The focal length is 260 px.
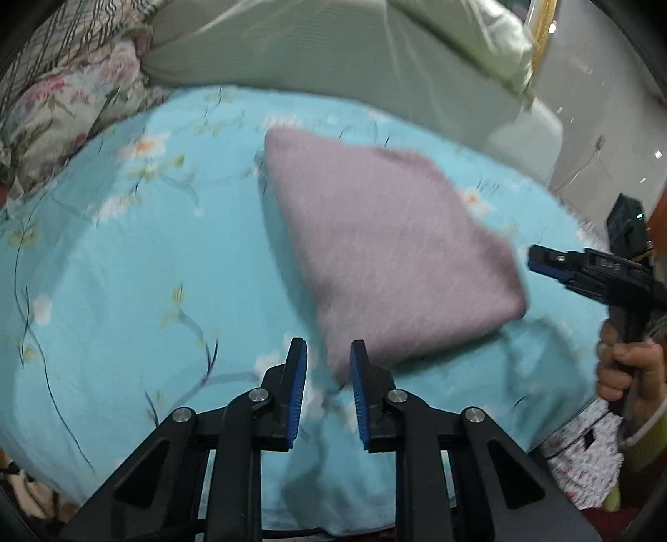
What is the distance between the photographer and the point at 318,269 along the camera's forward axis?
0.588ft

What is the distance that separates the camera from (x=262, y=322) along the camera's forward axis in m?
0.18

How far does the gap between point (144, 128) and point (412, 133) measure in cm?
57.3

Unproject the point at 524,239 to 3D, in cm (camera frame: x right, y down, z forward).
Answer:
(36.5, -7.8, 37.6)

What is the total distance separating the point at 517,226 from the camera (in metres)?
0.40

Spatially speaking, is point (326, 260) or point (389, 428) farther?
point (326, 260)

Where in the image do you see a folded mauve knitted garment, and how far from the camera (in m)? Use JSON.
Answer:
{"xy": [387, 254], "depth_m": 0.202}

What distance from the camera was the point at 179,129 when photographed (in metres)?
0.32

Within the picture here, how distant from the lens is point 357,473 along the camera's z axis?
0.413 feet

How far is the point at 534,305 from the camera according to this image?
265 millimetres

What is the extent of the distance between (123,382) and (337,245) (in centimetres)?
18.3

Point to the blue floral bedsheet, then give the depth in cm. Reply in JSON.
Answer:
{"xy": [146, 266], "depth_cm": 17.6}

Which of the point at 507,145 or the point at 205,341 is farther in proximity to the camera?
the point at 507,145

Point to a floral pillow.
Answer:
(71, 104)

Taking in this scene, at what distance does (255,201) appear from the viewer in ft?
0.86

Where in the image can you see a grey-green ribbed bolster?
(334, 54)

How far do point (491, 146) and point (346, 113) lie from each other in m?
0.50

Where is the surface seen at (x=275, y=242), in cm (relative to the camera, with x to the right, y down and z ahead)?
(-4.8, -3.5, 23.0)

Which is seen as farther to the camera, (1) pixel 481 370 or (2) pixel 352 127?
(2) pixel 352 127

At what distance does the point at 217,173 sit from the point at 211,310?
192mm

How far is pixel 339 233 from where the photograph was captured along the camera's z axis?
0.20 metres
